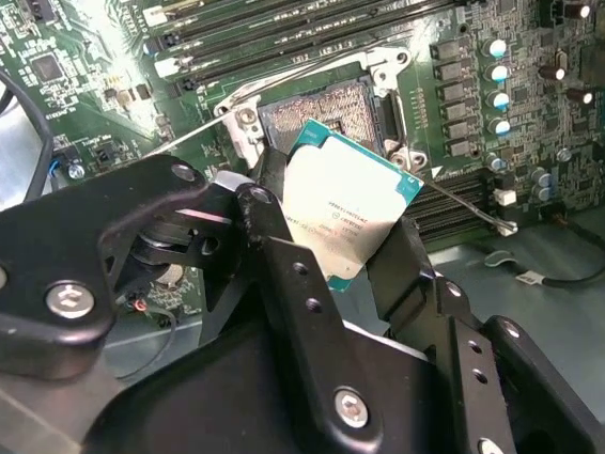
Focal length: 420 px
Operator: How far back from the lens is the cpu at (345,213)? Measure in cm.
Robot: 14.4 cm
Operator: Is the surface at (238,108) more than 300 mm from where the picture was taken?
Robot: no
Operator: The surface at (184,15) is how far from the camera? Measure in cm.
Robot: 19.3 cm
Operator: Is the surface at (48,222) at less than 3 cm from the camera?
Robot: no
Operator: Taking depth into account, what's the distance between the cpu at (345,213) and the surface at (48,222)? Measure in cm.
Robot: 9.2 cm
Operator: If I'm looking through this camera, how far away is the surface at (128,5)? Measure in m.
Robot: 0.195 m
